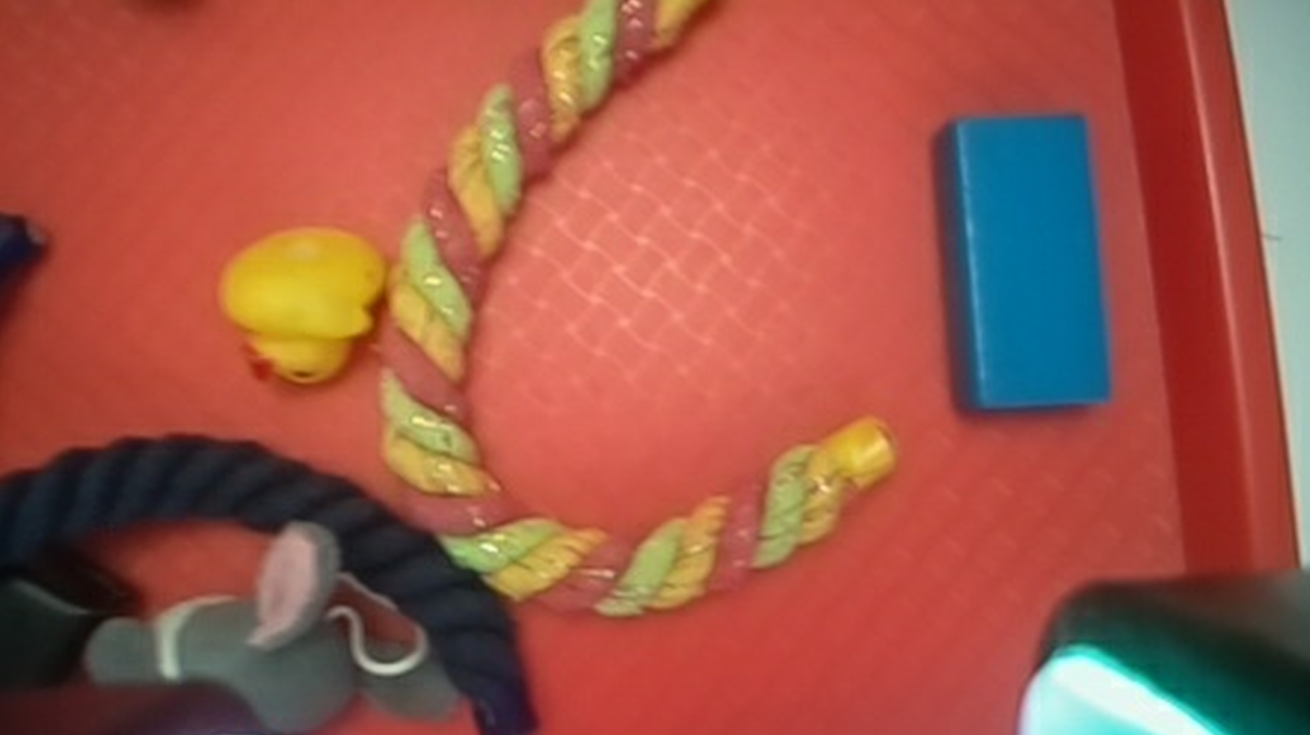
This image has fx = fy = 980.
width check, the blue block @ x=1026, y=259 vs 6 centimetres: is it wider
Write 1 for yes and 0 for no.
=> 0
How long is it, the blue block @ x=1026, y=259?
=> 6.4 centimetres
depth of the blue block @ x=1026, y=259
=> 20.8 centimetres
